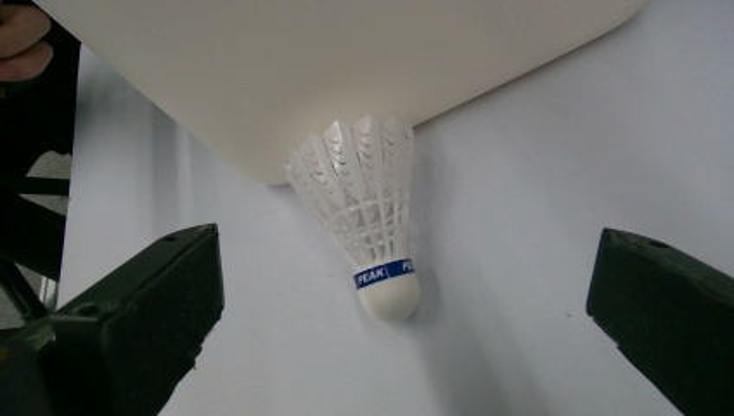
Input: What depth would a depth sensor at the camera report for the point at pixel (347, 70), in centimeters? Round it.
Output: 15 cm
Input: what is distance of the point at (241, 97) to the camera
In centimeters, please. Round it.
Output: 15 cm
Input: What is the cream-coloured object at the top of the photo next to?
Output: a white shuttlecock
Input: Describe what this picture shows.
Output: A white shuttlecock with a blue band lies on a white surface beside a smooth cream-coloured object, with two dark gripper jaws open on either side.
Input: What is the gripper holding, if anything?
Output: nothing
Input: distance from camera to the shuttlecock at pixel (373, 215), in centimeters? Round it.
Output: 16 cm
